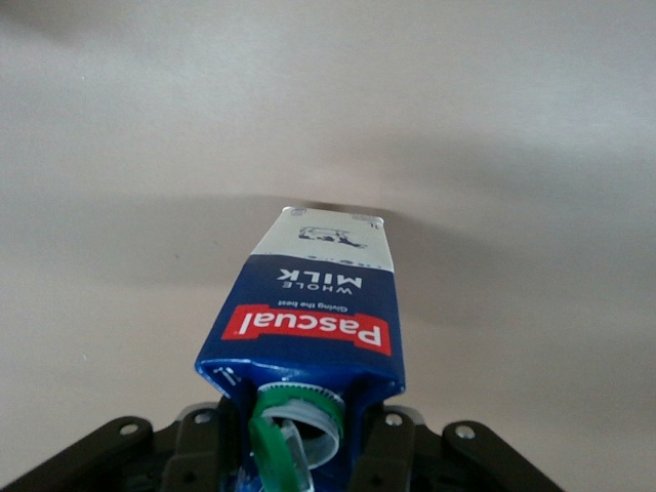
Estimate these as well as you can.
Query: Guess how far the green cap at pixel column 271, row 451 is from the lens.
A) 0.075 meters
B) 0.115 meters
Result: B)
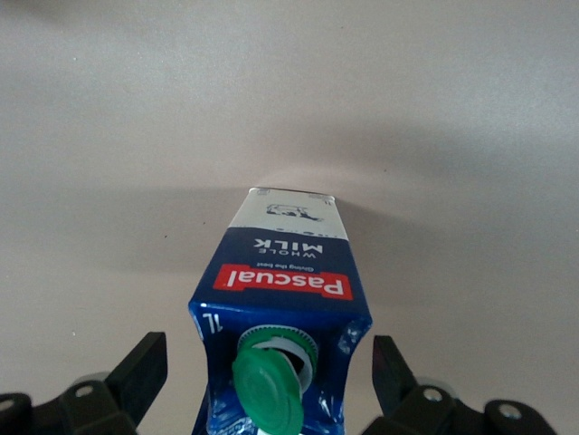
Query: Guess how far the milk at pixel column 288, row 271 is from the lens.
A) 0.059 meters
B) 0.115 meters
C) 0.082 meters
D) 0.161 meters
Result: D)
